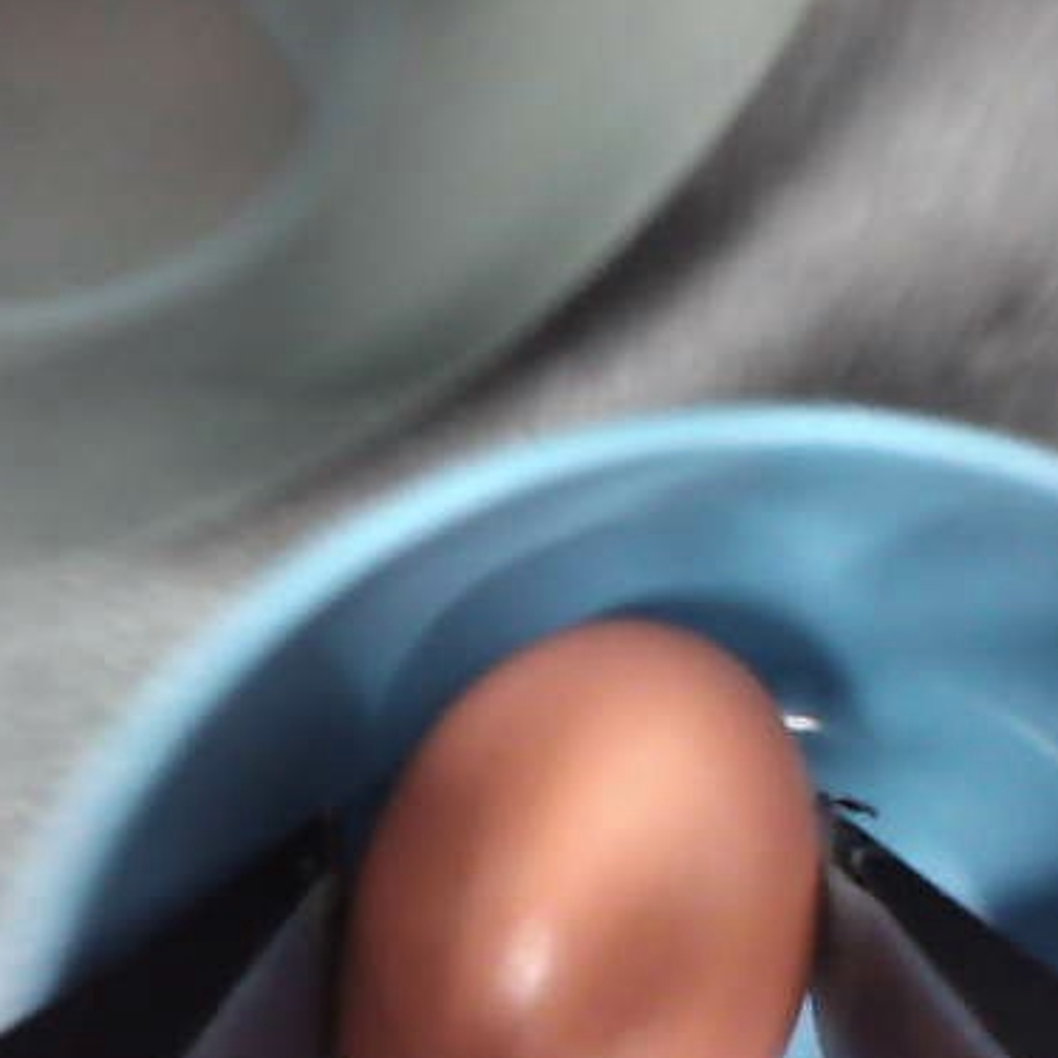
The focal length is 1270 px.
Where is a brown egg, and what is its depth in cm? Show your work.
Location: (578, 949)
Edge pixels: (354, 908), (808, 973)
Span in pixels = sqrt((808 - 354)^2 + (973 - 908)^2) = 459 px
Actual span: about 4.0 cm
Distance = focal length * actual span / span in pixels = 1270 * 4.0 / 459 = 11.1 cm
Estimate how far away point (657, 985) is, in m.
0.10
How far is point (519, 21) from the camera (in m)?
0.15
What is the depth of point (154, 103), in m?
0.15
